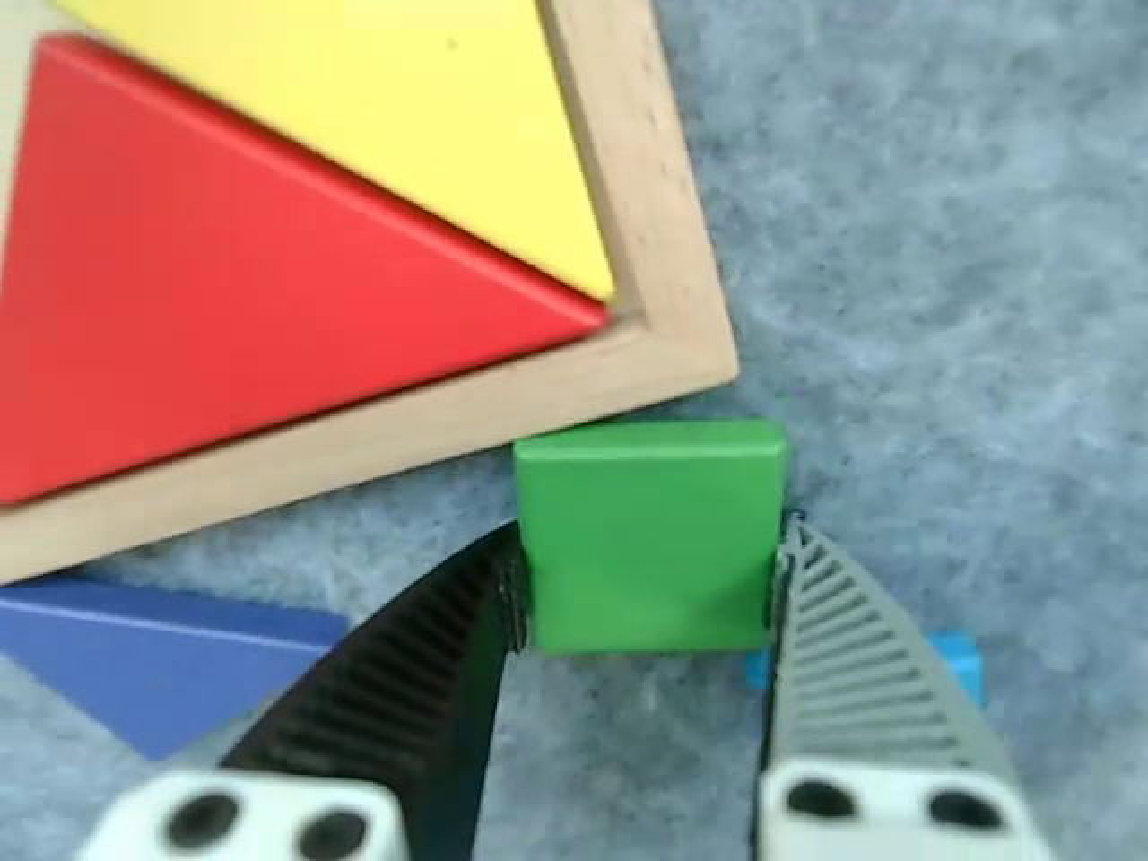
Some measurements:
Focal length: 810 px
Query: Report x, y, z in mm for the green square, relative to the camera, with axes x right, y down, z forward.
Result: (12, 13, 119)
